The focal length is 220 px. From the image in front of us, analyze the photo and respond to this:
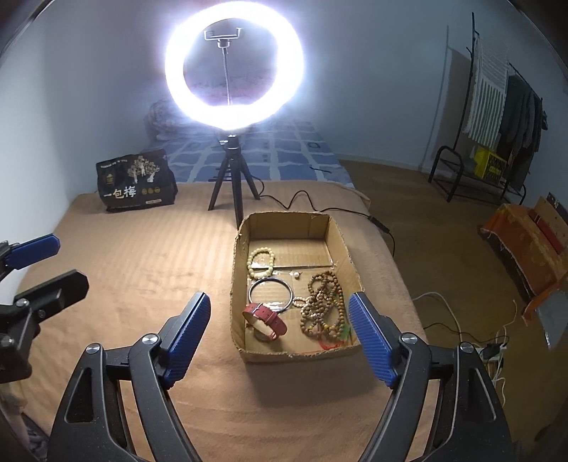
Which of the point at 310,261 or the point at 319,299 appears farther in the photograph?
the point at 310,261

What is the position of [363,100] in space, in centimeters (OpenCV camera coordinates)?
(64.2, -104.3, 135.3)

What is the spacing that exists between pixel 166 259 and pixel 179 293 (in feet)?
0.302

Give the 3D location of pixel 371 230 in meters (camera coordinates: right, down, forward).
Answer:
(0.219, -0.013, 0.492)

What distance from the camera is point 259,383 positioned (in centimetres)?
23.7

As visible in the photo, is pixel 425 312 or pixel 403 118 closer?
pixel 425 312

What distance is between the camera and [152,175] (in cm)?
48.1

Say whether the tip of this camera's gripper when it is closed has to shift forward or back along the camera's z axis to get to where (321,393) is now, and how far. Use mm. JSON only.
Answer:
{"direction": "forward", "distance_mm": 98}

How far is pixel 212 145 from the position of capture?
0.928m

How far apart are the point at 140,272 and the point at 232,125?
0.333 m

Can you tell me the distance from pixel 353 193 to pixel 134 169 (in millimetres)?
622

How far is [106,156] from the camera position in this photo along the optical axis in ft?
2.252

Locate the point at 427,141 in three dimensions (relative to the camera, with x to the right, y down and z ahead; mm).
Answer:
(1344, -860, 1521)

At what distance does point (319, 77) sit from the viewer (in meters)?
1.254

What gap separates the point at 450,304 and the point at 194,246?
96.7 cm

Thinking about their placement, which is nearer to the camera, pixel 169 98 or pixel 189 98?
pixel 189 98

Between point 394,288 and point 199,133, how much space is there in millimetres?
1151

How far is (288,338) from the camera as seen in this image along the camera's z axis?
283mm

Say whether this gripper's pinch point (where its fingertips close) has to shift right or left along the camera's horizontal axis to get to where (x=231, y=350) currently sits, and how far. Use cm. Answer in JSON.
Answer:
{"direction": "left", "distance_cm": 6.8}

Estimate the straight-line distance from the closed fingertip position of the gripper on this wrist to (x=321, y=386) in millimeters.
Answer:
201

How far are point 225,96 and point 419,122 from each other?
1839 millimetres

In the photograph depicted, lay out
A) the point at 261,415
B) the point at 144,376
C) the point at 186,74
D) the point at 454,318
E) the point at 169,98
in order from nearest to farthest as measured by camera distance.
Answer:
1. the point at 144,376
2. the point at 261,415
3. the point at 186,74
4. the point at 454,318
5. the point at 169,98

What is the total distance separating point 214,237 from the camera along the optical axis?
44.7 centimetres

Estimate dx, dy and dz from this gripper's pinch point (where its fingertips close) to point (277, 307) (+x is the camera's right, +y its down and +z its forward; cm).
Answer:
(-0.5, 7.2, 19.4)

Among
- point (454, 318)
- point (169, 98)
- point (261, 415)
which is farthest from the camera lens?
point (169, 98)

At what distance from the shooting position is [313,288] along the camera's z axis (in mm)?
353

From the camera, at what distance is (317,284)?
359 millimetres
